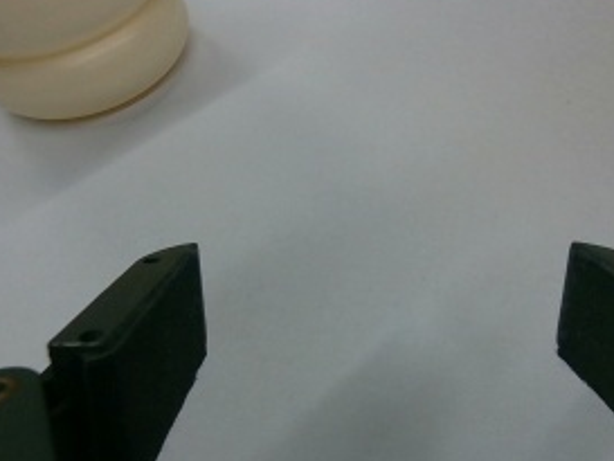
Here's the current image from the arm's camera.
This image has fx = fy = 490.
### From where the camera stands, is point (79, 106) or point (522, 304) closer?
Point (522, 304).

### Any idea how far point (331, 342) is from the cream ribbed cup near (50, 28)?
6.3 in.

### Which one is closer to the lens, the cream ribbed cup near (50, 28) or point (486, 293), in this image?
Point (486, 293).

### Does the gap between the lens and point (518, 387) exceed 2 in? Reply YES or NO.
YES.

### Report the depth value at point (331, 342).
5.7 in.

